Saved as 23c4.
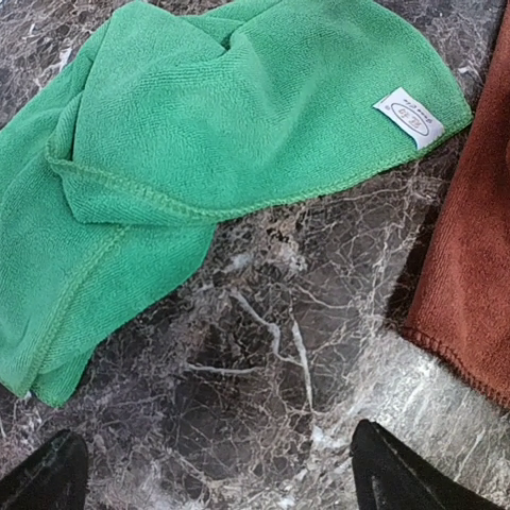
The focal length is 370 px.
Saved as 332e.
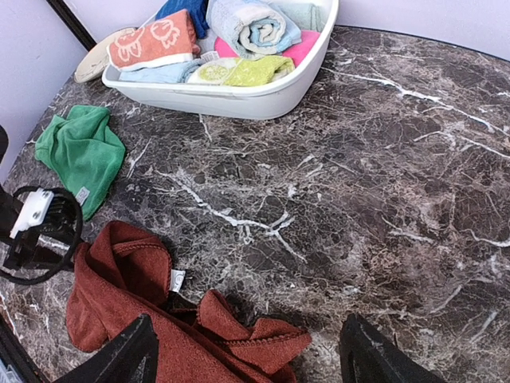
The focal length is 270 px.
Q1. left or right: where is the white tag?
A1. Left.

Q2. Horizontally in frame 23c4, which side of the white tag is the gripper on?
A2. Left.

